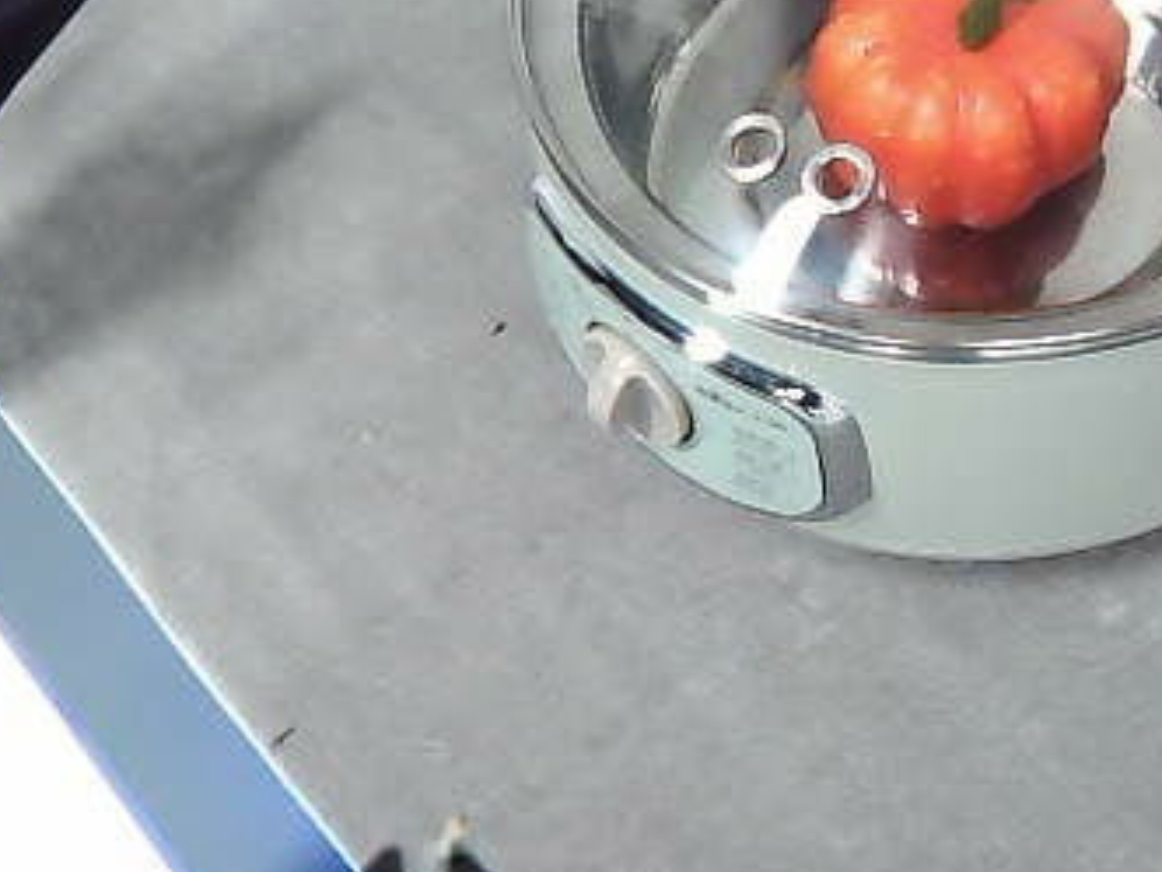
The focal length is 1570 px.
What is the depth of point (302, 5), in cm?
62.1
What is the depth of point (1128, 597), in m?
0.452
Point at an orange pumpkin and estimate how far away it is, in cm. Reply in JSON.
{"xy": [967, 64], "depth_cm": 40.9}
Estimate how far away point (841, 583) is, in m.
0.477
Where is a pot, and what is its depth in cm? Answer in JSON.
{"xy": [1062, 379], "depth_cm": 35.2}
